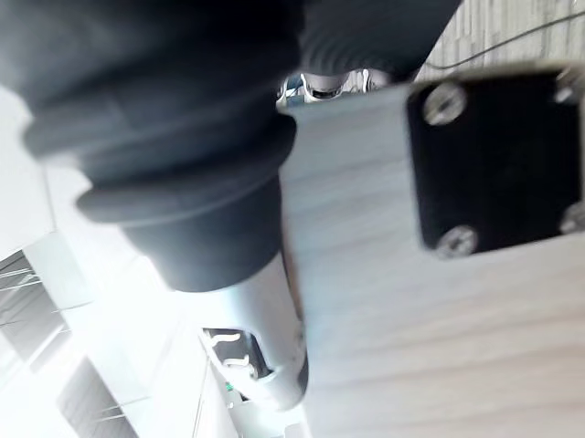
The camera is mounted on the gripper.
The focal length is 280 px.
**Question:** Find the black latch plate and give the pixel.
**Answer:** <494, 155>

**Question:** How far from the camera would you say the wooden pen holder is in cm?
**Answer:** wooden pen holder not visible

